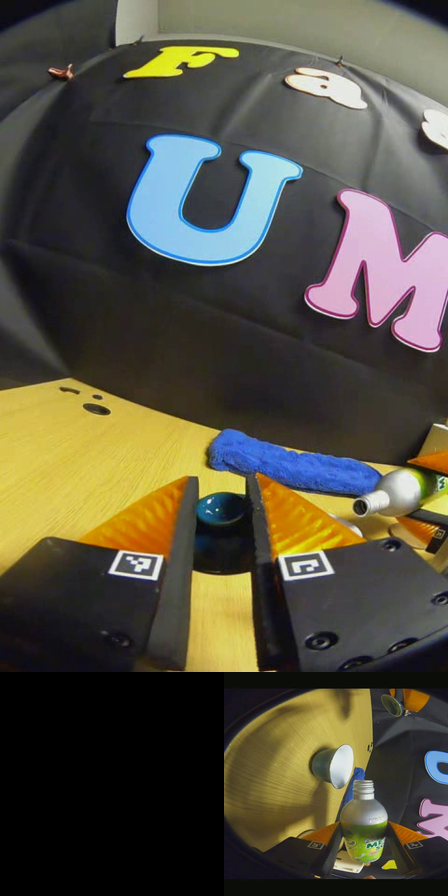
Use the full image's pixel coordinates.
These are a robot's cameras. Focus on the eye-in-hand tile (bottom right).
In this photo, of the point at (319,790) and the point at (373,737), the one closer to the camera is the point at (319,790).
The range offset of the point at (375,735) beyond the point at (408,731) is 13 cm.
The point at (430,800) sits 27 cm from the camera.
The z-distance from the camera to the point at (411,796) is 33 cm.
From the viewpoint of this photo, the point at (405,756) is 37 cm away.
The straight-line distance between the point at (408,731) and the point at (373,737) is 20 cm.
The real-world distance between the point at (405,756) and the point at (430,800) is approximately 27 cm.
